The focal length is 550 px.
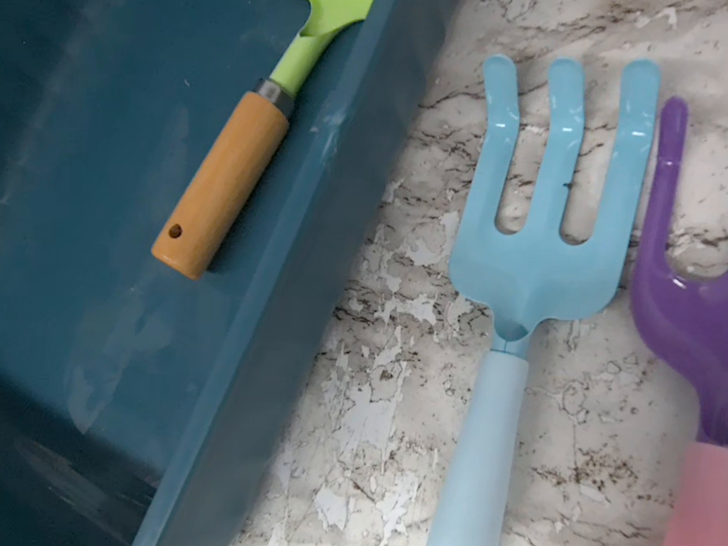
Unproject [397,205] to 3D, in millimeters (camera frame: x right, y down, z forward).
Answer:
(16, -27, 244)

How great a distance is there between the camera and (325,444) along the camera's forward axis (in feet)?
0.731

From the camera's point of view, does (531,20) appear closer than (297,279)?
No

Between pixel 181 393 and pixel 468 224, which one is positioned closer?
pixel 468 224

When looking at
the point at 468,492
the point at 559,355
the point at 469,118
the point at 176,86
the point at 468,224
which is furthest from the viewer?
the point at 176,86

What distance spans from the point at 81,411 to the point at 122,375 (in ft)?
0.089

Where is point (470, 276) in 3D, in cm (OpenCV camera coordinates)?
(4.2, 0.2, 20.9)

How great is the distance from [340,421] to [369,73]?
12.3 centimetres

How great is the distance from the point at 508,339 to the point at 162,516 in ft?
0.395

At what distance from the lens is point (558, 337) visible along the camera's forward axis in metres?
0.198

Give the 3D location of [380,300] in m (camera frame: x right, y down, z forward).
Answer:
(0.008, 0.012, 0.233)

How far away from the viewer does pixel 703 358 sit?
166 mm

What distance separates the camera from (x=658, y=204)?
0.193m

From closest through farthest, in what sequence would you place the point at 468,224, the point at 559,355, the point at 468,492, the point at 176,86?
1. the point at 468,492
2. the point at 559,355
3. the point at 468,224
4. the point at 176,86

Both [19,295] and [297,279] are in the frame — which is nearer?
[297,279]

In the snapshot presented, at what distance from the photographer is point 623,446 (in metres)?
0.178

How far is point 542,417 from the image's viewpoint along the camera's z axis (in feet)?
0.629

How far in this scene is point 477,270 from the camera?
0.688 ft

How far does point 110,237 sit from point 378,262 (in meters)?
0.147

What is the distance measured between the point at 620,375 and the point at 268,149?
0.176 meters

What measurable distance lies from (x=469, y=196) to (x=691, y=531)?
0.137m

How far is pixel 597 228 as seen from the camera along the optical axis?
0.199 meters

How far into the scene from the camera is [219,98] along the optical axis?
296 millimetres
